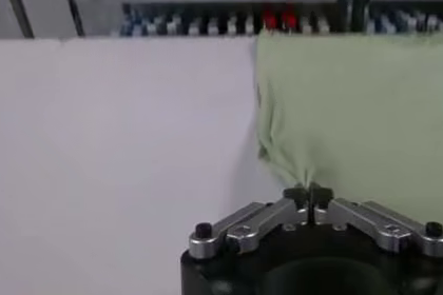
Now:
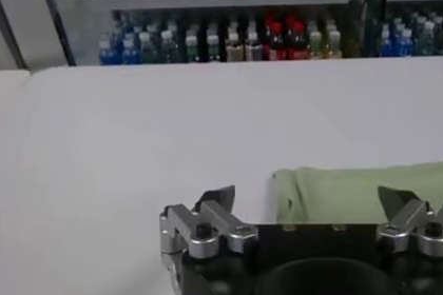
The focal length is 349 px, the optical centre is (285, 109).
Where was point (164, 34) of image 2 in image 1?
[168, 25]
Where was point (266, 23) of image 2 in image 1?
[262, 18]
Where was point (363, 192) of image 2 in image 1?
[307, 117]
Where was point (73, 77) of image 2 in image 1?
[94, 45]
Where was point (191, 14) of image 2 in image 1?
[194, 10]
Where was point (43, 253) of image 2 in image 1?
[80, 143]
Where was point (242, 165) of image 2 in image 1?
[221, 100]
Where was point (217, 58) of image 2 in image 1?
hidden
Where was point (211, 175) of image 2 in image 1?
[198, 105]
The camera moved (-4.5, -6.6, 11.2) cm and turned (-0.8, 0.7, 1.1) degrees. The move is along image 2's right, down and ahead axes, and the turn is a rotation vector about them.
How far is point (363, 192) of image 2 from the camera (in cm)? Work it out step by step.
In image 1: (307, 117)
Lens distortion: small
Corrected for the turn = (307, 117) rotated by (0.8, -0.7, -1.1) degrees = (303, 112)
Parallax in y = 112 - 192 = -80 px
Pixels from centre = 112 - 109 = 3 px
Depth = (focal length * move down - pixels from centre * move ahead) / parallax = (349 * (-6.6) - 3 * 11.2) / (-80) = (-2303.4 - 33.6) / (-80) = -2337 / (-80) = 29.2 cm
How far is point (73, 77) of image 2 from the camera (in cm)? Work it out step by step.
In image 1: (94, 45)
Lens distortion: small
Corrected for the turn = (94, 45) rotated by (0.8, -0.7, -1.1) degrees = (87, 43)
Parallax in y = 43 - 77 = -34 px
Pixels from centre = 43 - 109 = -66 px
Depth = (focal length * move down - pixels from centre * move ahead) / parallax = (349 * (-6.6) - (-66) * 11.2) / (-34) = (-2303.4 - (-739.2)) / (-34) = -1564.2 / (-34) = 46.0 cm
